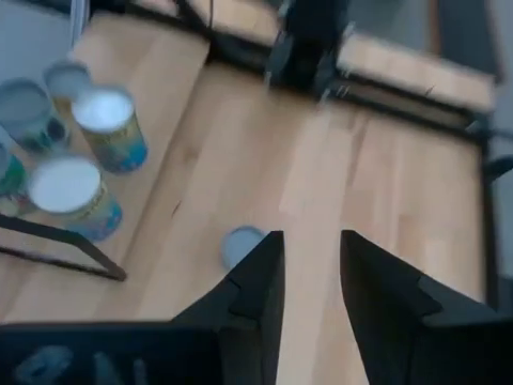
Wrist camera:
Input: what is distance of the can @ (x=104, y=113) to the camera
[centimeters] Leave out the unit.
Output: 39.3
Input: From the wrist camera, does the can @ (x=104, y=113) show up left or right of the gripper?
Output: left
